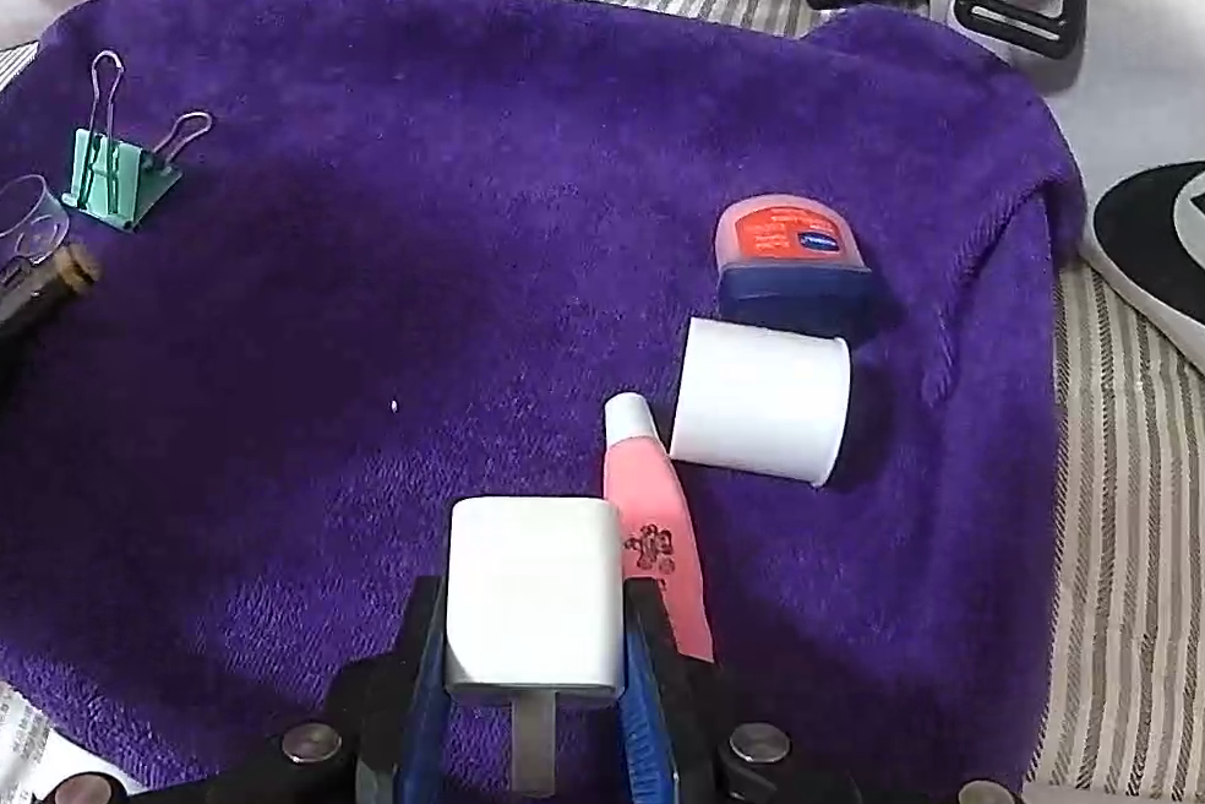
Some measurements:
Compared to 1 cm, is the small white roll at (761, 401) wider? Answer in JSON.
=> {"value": true}
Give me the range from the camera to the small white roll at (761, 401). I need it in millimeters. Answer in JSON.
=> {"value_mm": 131}
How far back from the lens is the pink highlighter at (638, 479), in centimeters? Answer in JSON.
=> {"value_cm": 14.0}
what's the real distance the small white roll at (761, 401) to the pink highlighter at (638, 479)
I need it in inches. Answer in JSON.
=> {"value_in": 1.1}
